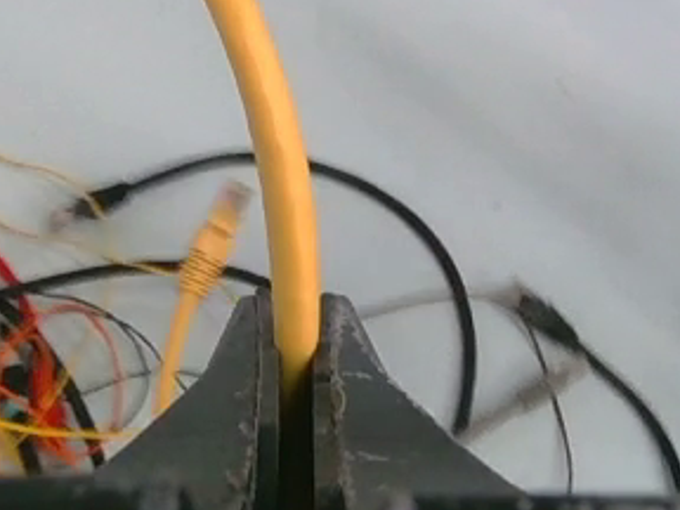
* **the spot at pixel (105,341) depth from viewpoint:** 41.8 centimeters
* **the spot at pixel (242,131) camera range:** 48.9 centimeters
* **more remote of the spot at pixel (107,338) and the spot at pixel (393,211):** the spot at pixel (393,211)
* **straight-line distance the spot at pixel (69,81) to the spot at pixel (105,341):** 14.4 centimeters
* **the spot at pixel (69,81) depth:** 47.2 centimeters
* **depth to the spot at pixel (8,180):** 43.9 centimeters
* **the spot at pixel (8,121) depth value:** 45.3 centimeters
